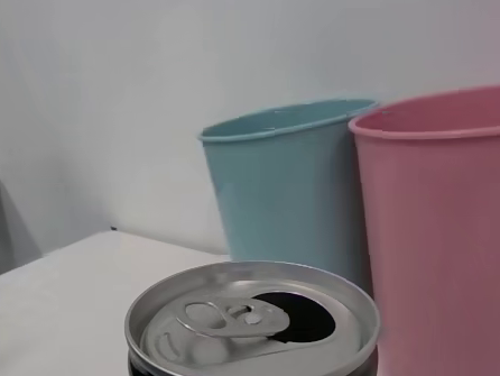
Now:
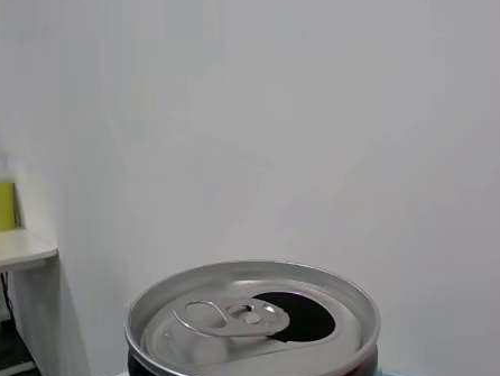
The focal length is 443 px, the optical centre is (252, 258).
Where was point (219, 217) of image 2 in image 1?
[141, 36]
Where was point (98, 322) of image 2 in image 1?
[52, 219]
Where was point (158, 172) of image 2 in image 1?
[76, 19]
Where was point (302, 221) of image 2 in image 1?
out of view
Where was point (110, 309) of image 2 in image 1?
[61, 197]
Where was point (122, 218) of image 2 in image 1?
[52, 90]
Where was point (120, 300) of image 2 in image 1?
[68, 181]
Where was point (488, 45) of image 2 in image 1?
out of view
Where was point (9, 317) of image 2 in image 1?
out of view
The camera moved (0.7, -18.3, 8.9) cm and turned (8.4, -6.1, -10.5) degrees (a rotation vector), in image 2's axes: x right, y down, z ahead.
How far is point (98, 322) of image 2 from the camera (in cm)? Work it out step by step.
Same point in image 1: (52, 219)
Lens distortion: small
Corrected for the turn = (52, 219) rotated by (-8.4, 6.1, 10.5) degrees = (111, 254)
Disparity in y = 254 - 322 = -68 px
Pixels from centre = 254 - 258 = -4 px
Depth = (focal length * move down - pixels from centre * move ahead) / disparity = (443 * (-18.3) - (-4) * 8.9) / (-68) = (-8106.9 - (-35.6)) / (-68) = -8071.3 / (-68) = 118.7 cm
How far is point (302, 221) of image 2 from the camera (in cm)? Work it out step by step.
Same point in image 1: out of view, so can't triangulate
Estimated depth ~ 45.6 cm
